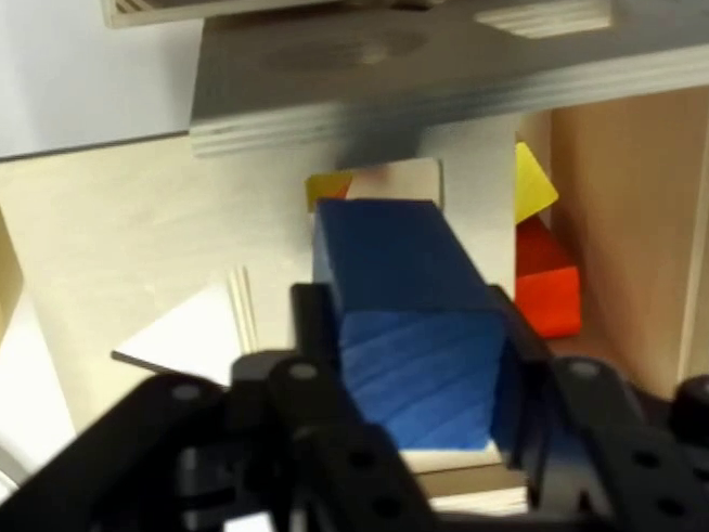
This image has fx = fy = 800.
For it to be horizontally centred in the picture, the yellow block at (538, 193) would have to travel to the left.
The answer for where the yellow block at (538, 193) is vertically in the image relative to the blue rectangular block at (422, 334) is up.
Along the camera's depth axis, the blue rectangular block at (422, 334) relative to the yellow block at (538, 193) is closer.
